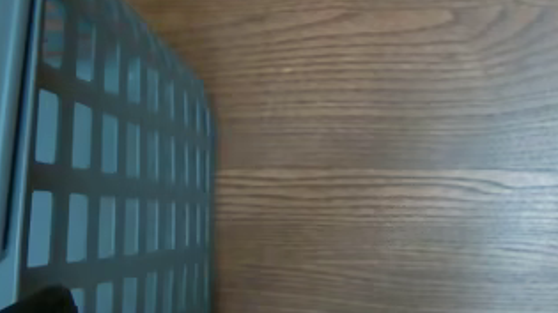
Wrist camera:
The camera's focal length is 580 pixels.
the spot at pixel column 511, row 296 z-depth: 0.39 m.
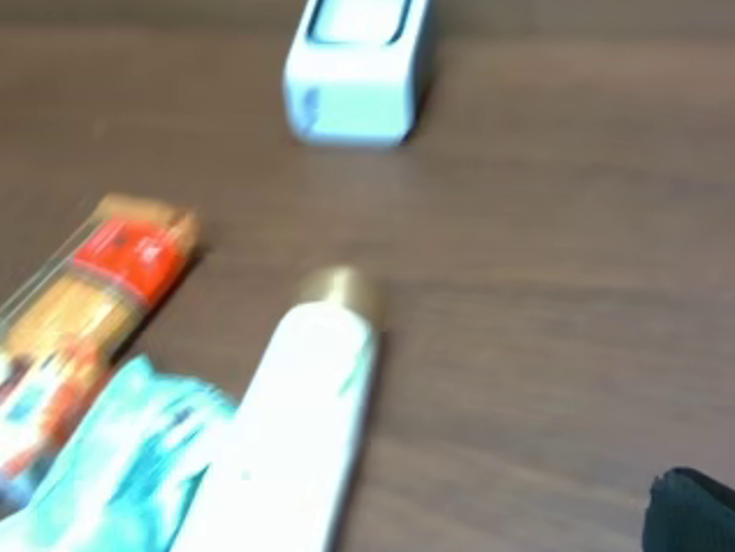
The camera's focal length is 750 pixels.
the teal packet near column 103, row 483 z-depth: 0.33 m.
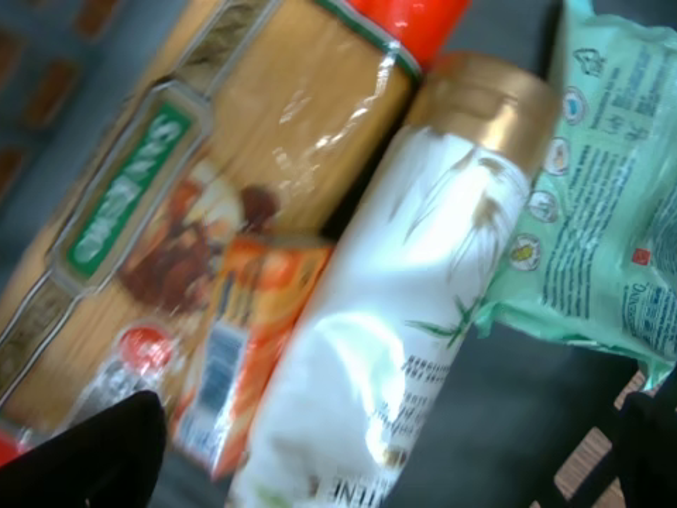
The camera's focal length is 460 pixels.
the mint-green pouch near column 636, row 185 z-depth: 0.14 m.
